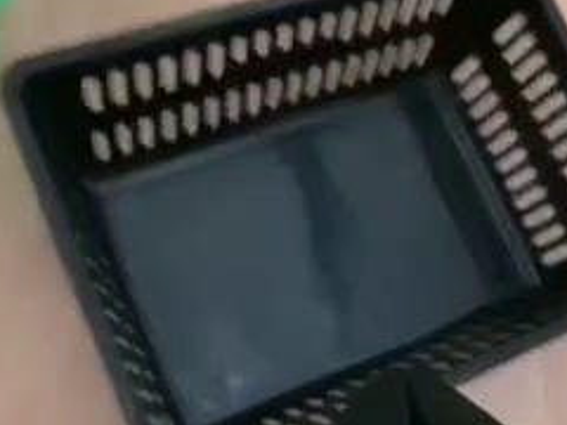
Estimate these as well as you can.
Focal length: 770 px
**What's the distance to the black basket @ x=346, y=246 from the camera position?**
23.9 centimetres

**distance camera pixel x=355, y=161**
24.9 centimetres

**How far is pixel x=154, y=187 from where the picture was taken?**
23.3 centimetres

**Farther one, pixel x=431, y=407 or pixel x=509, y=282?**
Pixel x=509, y=282

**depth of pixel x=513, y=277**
24.7 centimetres

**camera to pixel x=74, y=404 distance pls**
20.8 centimetres

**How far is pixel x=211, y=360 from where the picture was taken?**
21.9 centimetres

